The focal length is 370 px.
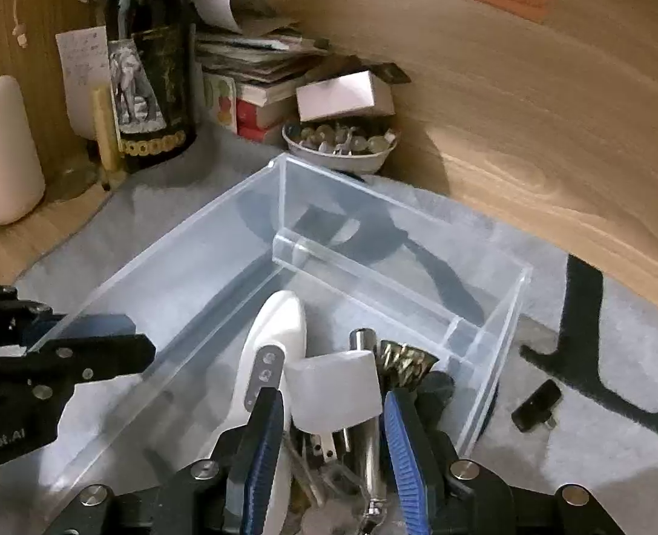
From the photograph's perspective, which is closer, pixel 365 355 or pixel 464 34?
pixel 365 355

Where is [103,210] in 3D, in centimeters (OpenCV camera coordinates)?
(-19.7, -5.5, 28.4)

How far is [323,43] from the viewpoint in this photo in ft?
1.127

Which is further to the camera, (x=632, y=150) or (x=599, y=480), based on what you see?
(x=632, y=150)

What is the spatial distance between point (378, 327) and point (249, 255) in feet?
0.322

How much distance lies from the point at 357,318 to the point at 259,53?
0.228m

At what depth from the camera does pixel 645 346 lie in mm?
233

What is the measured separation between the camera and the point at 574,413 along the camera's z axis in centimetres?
19.6

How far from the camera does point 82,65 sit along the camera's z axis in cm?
30.8

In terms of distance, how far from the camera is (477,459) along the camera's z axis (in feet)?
0.572

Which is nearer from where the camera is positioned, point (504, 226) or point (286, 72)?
point (286, 72)

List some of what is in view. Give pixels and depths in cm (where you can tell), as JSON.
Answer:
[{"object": "brass wire cup", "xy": [404, 362]}, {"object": "white plug adapter", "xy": [334, 385], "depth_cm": 14.9}]

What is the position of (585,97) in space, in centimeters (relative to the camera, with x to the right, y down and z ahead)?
(22.8, -16.2, 25.3)

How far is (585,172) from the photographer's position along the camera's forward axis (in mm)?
291

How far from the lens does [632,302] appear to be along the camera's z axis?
0.863ft

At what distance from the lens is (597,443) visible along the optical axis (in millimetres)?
179

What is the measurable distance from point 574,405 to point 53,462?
1.066 feet

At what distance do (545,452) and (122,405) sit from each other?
250 millimetres
